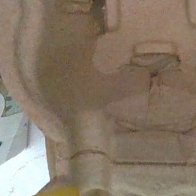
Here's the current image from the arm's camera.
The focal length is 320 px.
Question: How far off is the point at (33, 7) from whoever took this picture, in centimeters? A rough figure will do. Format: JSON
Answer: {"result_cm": 8}

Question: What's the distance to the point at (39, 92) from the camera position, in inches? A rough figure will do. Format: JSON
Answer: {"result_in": 4}

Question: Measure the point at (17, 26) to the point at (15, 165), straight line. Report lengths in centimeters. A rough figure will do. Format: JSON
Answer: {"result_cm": 19}

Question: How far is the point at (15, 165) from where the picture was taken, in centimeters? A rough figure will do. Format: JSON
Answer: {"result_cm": 25}

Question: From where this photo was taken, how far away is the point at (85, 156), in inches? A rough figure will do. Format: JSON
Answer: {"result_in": 4}

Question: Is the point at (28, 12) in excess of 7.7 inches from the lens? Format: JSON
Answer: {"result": false}

